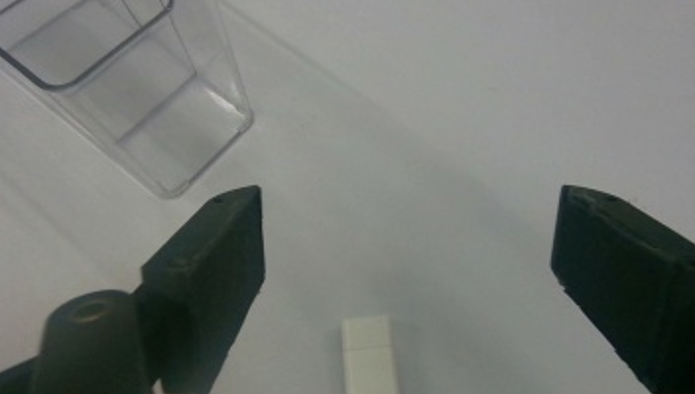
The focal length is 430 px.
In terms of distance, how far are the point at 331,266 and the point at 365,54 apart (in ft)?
0.387

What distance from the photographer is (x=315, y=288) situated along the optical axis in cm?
18.7

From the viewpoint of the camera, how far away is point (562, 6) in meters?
0.247

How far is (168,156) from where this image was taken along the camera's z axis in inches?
7.01

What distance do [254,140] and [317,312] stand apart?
88mm

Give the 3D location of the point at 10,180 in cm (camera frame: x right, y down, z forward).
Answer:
(-15.4, -0.8, 20.2)

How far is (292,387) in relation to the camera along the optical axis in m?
0.173

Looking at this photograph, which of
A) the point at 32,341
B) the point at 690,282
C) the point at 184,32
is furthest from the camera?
the point at 32,341

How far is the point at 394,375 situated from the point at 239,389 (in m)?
0.062

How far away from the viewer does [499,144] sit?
214 millimetres

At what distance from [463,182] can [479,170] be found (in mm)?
11

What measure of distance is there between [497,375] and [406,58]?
0.537ft

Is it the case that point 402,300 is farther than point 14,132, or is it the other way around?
point 14,132

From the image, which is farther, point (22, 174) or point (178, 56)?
point (22, 174)

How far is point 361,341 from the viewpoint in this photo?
17.9 cm

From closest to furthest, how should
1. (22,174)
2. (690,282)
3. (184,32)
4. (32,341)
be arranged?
(690,282)
(184,32)
(32,341)
(22,174)

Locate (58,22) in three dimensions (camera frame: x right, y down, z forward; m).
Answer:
(-0.156, -0.094, 0.235)

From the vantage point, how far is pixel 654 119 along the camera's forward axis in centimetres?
22.0

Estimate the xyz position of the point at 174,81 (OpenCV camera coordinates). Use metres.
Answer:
(-0.060, -0.040, 0.151)

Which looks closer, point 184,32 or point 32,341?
point 184,32

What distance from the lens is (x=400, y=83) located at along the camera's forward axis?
22.6 centimetres

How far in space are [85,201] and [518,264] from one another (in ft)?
0.653

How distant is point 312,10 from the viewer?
9.57 inches
